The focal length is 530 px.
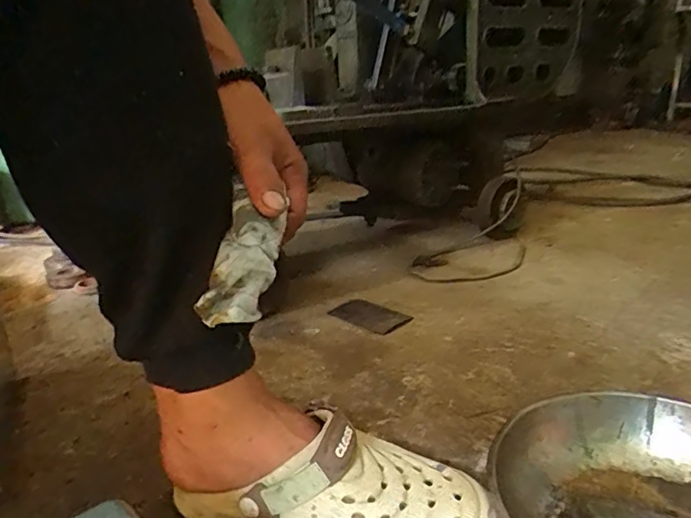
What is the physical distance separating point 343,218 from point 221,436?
1.042m

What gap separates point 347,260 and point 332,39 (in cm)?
51.2

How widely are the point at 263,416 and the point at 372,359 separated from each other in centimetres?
32.5

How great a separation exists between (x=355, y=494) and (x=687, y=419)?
29.7 centimetres

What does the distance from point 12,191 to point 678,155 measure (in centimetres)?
222.1

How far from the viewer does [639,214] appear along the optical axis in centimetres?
127.5

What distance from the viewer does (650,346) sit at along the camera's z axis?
652 mm

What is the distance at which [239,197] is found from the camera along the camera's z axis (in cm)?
35.6

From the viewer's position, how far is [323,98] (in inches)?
44.24

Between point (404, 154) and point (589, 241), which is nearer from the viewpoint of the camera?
point (589, 241)

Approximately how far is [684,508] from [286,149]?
416mm

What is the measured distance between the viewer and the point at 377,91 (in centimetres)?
116.7

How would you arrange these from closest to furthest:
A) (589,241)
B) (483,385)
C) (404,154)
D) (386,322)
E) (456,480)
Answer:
(456,480) < (483,385) < (386,322) < (589,241) < (404,154)

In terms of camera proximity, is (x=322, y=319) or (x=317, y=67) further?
(x=317, y=67)

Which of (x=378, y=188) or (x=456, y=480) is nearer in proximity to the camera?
(x=456, y=480)

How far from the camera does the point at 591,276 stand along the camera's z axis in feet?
3.022

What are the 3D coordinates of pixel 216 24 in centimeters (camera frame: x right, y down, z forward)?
(-9.4, -17.1, 39.0)

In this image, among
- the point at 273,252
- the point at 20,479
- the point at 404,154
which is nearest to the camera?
the point at 273,252

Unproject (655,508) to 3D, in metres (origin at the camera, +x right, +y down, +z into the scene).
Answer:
(0.220, 0.177, 0.378)

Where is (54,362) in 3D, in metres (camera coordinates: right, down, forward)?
(-0.402, 0.144, 0.738)

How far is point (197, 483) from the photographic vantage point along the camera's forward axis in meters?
0.400

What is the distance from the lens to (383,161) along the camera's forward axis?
4.504 feet

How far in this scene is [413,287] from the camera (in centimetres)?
94.5
